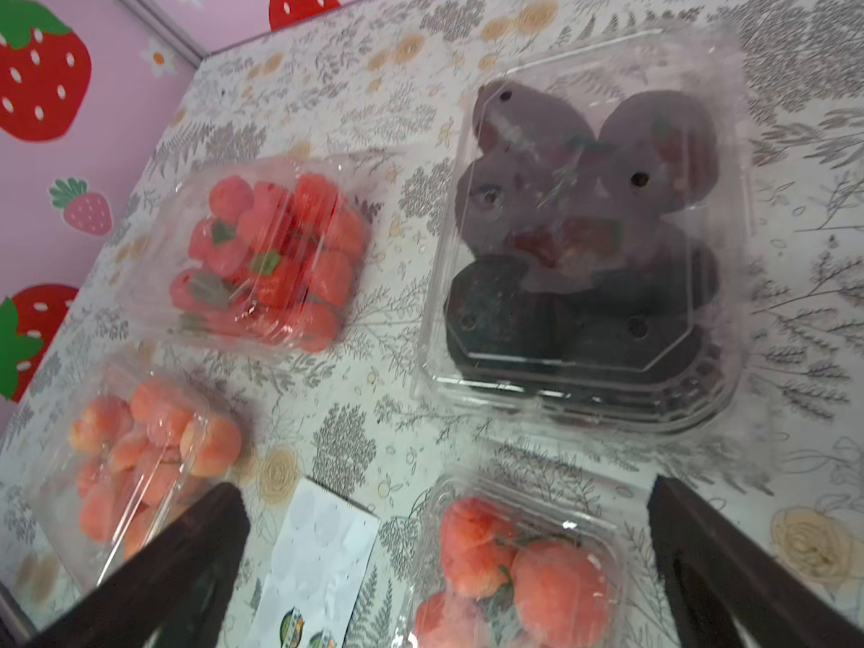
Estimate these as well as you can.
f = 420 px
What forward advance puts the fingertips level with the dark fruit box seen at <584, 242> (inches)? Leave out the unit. 4.7
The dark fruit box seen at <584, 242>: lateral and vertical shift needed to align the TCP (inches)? 2.5 to the right, 0.5 up
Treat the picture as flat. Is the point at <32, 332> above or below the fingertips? above
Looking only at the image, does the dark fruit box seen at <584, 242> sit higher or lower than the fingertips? higher
